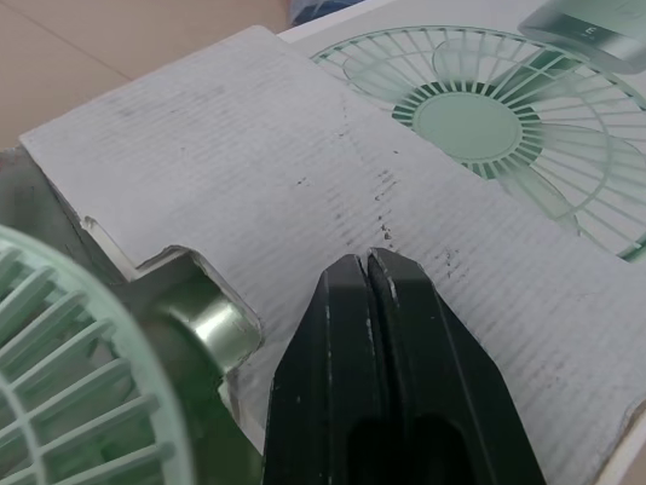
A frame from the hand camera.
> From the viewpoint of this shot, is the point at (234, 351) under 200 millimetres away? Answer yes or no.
yes
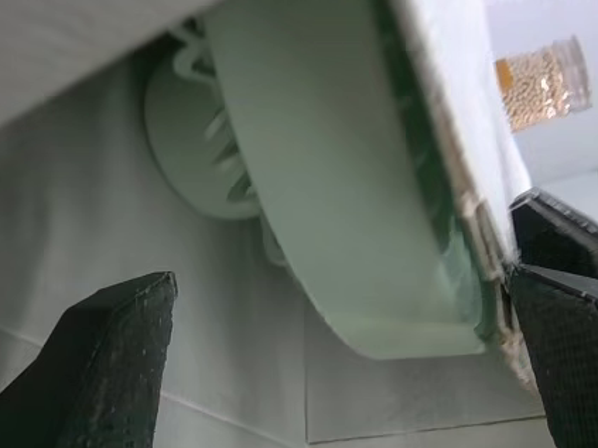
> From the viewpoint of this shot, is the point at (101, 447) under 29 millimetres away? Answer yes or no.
no
